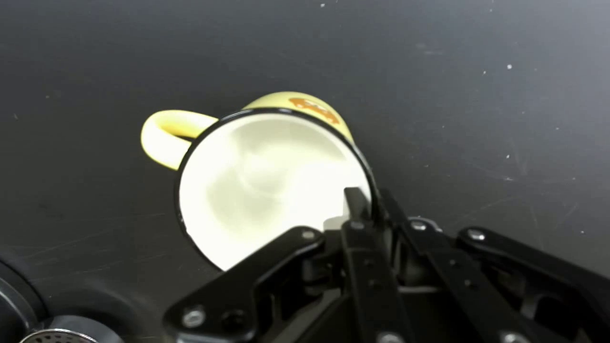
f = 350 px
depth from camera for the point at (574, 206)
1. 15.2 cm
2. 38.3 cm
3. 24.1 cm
3.
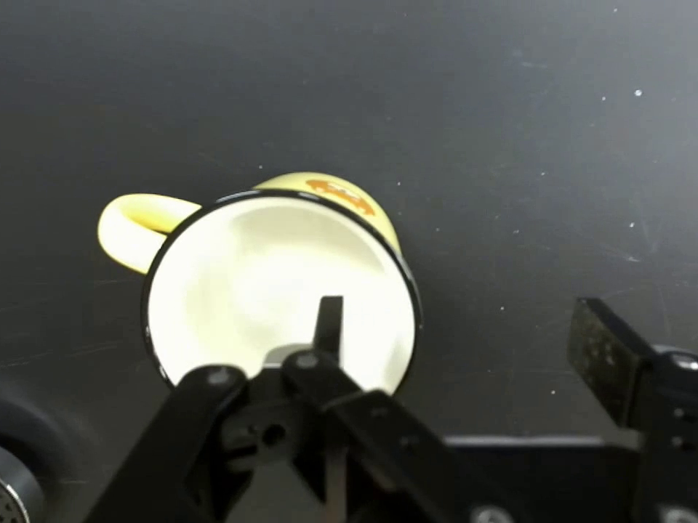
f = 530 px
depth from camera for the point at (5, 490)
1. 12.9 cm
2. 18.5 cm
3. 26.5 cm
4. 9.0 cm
3.
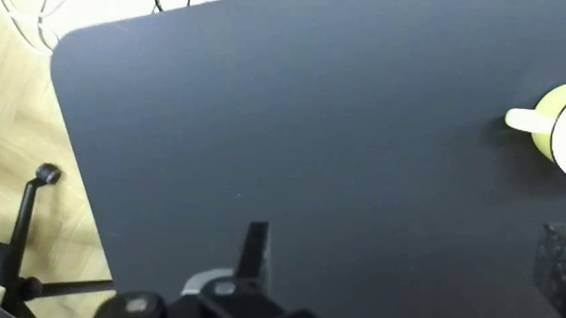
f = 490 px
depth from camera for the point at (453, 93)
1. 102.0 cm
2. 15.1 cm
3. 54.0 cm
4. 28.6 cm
3.
